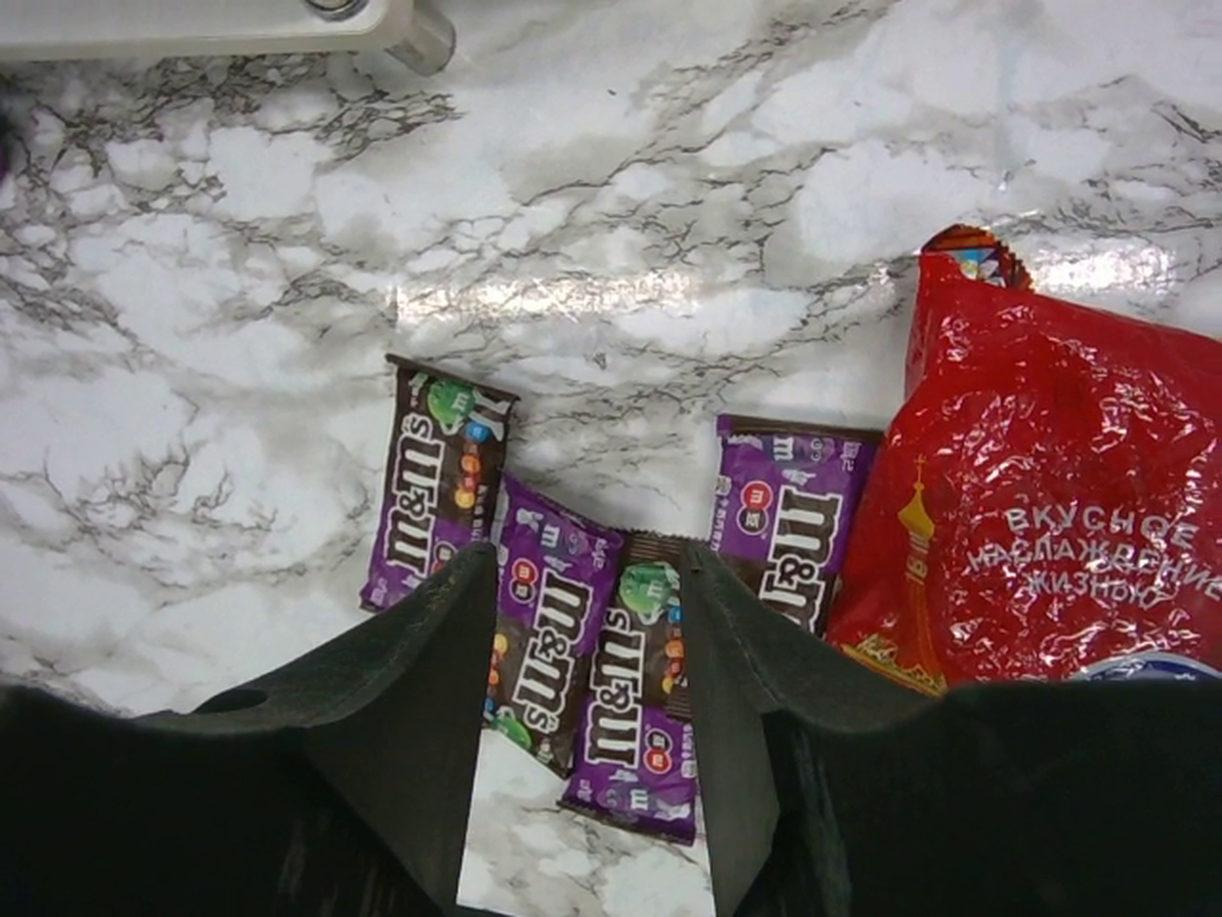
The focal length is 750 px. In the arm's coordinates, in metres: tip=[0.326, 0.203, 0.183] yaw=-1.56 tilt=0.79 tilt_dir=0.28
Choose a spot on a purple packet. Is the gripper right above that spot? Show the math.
Purple packet: at (791, 482)
Where the gripper would land: (709, 463)
Error right in the picture ≈ 0.033 m
Error up in the picture ≈ -0.004 m
Picture right, in the arm's axes = (cos(yaw), sin(yaw)) = (cos(-1.56), sin(-1.56)) = (0.011, -1.000)
Picture up, in the arm's axes = (-sin(yaw), cos(yaw)) = (1.000, 0.011)
Move = error right · picture right + error up · picture up = 0.033 · (0.011, -1.000) + (-0.004) · (1.000, 0.011) = (-0.004, -0.033) m
New position = tip + move = (0.326, 0.203) + (-0.004, -0.033) = (0.322, 0.170) m
Length of the move = √((-0.004)² + (-0.033)²) = 0.033 m
Lined up (within 0.02 m)? 0.033 ≥ 0.02, so no
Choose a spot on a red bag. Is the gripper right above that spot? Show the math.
Red bag: at (1037, 530)
Where the gripper would land: (709, 463)
Error right in the picture ≈ 0.109 m
Error up in the picture ≈ -0.012 m
Picture right, in the arm's axes = (cos(yaw), sin(yaw)) = (cos(-1.56), sin(-1.56)) = (0.011, -1.000)
Picture up, in the arm's axes = (-sin(yaw), cos(yaw)) = (1.000, 0.011)
Move = error right · picture right + error up · picture up = 0.109 · (0.011, -1.000) + (-0.012) · (1.000, 0.011) = (-0.011, -0.109) m
New position = tip + move = (0.326, 0.203) + (-0.011, -0.109) = (0.315, 0.094) m
Length of the move = √((-0.011)² + (-0.109)²) = 0.110 m
Lined up (within 0.02 m)? 0.110 ≥ 0.02, so no
